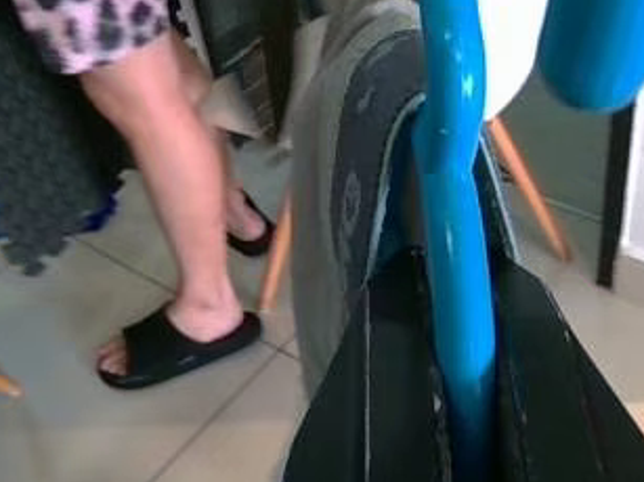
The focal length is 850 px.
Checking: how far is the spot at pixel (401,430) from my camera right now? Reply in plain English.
Estimated at 6.9 centimeters.

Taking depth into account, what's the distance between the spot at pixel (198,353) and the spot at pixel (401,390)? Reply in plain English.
I get 126.5 centimeters.

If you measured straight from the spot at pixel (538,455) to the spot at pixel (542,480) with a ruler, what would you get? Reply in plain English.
I get 0.2 centimeters.

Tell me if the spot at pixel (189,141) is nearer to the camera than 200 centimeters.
Yep

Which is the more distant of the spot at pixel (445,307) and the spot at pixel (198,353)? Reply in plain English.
The spot at pixel (198,353) sits farther back.

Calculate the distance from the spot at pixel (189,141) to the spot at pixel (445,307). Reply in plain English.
roughly 103.1 centimeters

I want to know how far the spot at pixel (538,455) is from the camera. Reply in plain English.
About 6.8 centimeters from the camera.

